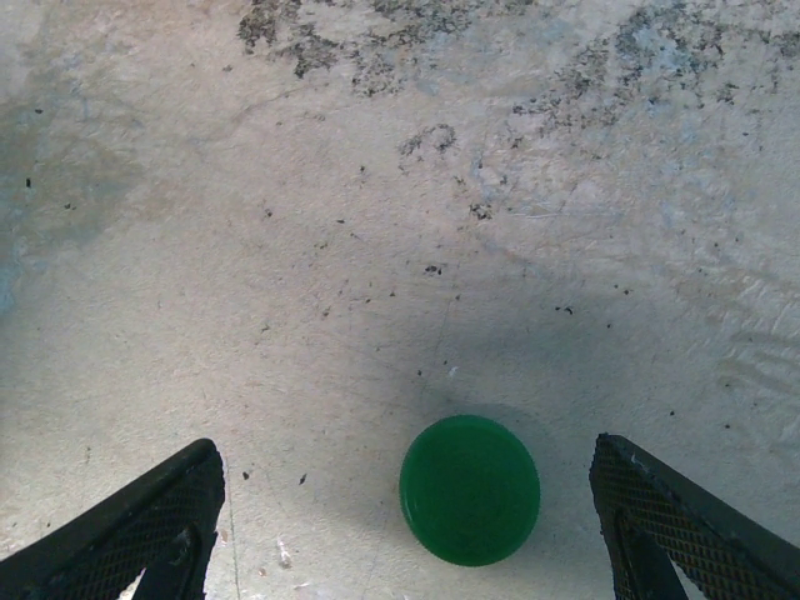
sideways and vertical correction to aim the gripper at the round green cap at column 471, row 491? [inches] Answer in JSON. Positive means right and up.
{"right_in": 0.7, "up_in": -1.4}
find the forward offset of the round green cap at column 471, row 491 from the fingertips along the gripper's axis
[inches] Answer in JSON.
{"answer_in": 0.9}
